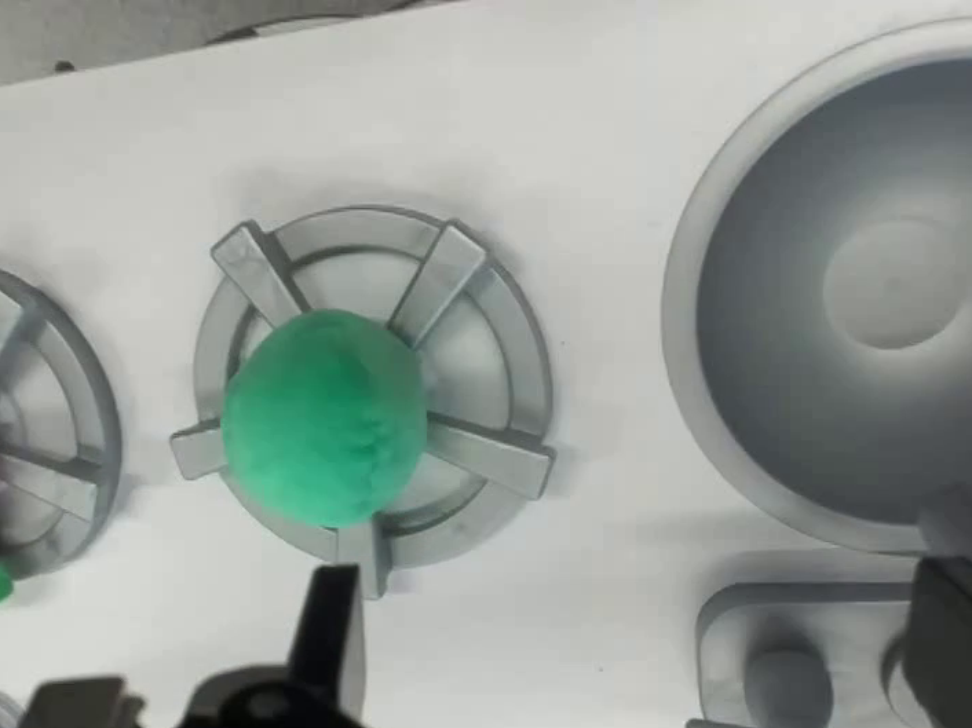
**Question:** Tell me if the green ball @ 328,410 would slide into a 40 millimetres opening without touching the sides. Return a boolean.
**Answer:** false

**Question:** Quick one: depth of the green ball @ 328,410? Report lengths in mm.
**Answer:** 307

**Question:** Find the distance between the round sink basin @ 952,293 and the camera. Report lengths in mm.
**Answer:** 342

